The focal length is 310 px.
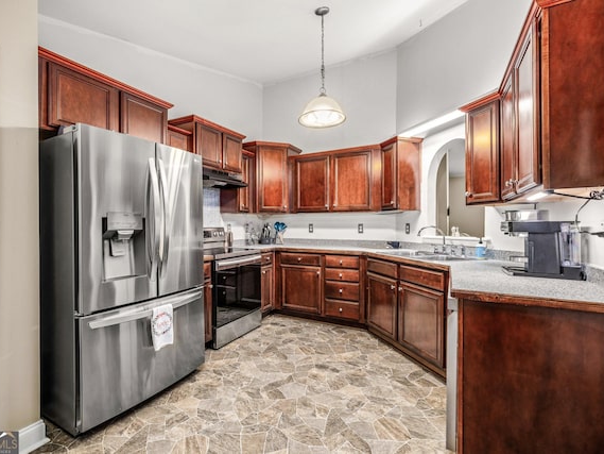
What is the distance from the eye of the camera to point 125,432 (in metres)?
1.84

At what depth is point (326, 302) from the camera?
3.83m

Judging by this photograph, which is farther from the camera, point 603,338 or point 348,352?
point 348,352

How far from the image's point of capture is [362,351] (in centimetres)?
309

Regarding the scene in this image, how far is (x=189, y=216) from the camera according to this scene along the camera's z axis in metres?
2.40

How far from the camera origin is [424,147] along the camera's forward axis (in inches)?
151

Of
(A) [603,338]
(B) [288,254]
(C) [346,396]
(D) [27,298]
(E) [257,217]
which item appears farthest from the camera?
(E) [257,217]

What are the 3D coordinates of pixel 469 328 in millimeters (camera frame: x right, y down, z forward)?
(820, 496, 1558)

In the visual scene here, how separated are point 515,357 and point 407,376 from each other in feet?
4.25

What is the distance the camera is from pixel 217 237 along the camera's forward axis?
4.03m

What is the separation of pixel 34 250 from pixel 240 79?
3.80 m

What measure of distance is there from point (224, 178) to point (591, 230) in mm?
3078

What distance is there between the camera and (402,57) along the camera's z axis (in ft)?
13.0

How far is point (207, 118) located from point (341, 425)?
12.6 ft

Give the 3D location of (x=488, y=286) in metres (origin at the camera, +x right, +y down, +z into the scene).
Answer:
(0.95, 0.30, 1.62)

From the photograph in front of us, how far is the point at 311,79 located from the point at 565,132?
3766 millimetres

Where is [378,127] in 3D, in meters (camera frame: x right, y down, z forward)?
(1.01, -1.33, 4.20)

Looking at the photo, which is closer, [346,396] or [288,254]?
[346,396]

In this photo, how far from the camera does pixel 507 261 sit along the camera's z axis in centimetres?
271

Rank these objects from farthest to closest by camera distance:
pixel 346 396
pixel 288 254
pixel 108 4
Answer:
pixel 288 254 > pixel 108 4 > pixel 346 396

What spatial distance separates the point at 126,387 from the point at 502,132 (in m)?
3.10

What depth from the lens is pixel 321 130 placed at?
4.60 meters
